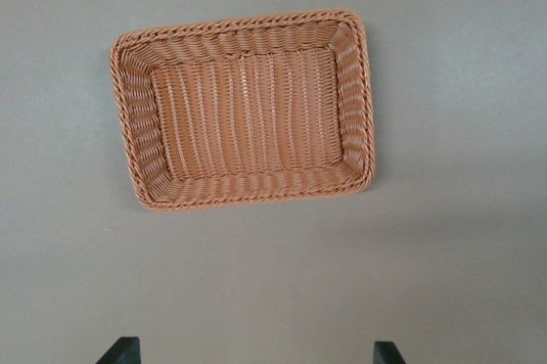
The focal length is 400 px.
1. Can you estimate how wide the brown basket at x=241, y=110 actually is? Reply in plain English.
Somewhere near 0.243 m.
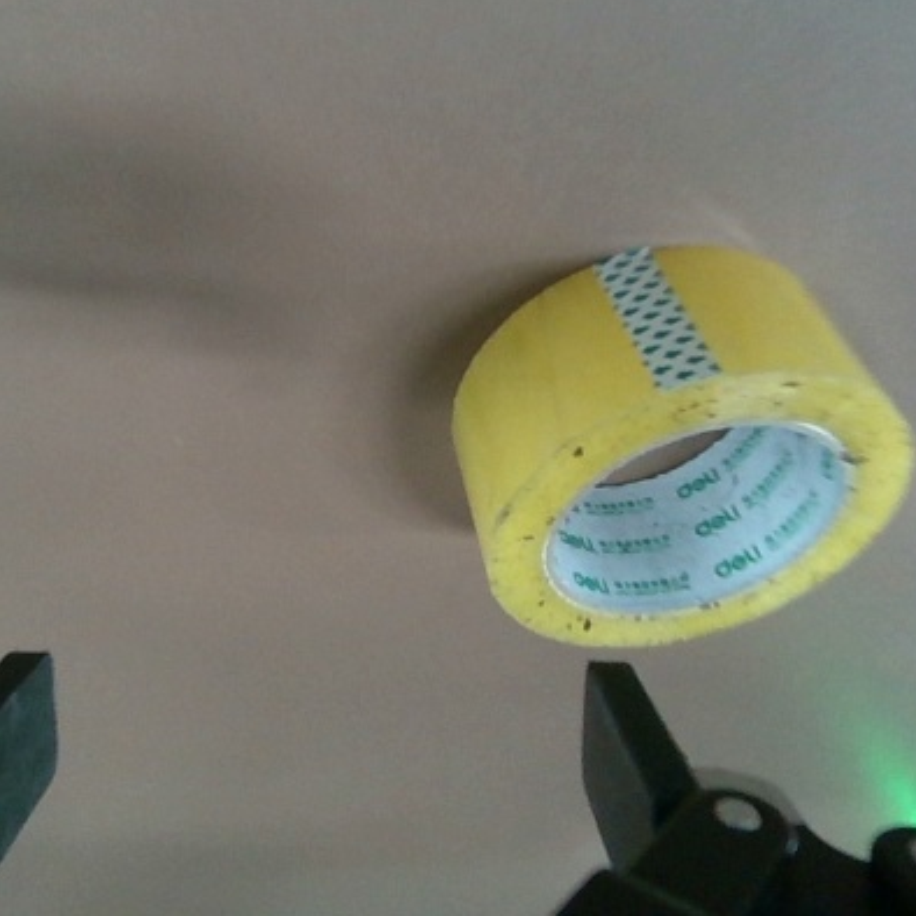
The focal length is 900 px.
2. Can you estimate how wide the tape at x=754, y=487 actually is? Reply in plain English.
Somewhere near 0.100 m.
